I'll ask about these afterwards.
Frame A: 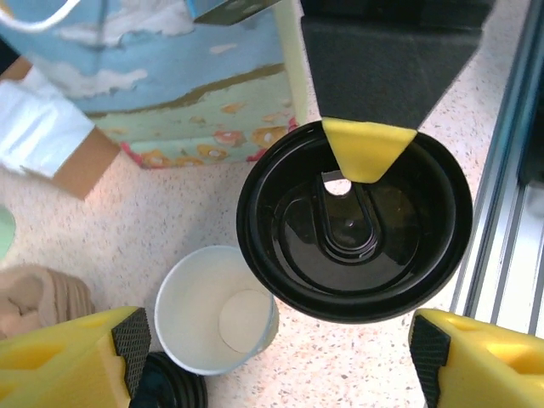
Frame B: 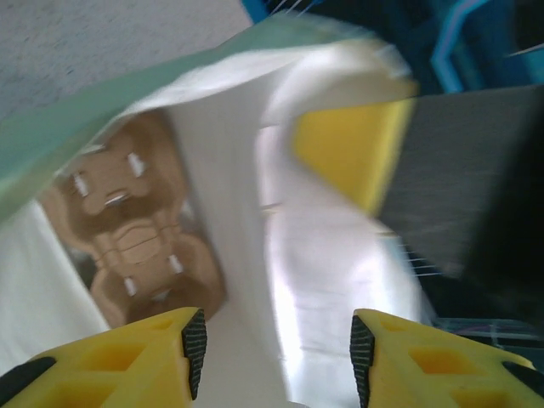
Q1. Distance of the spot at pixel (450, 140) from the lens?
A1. 8.9 centimeters

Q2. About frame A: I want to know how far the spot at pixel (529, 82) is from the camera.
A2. 39.2 centimeters

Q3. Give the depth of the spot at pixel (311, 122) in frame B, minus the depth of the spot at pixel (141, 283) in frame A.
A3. -25.7 centimeters

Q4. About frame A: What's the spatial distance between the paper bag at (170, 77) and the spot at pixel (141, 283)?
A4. 22.5 centimeters

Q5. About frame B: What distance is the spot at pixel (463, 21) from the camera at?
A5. 42.8 centimeters

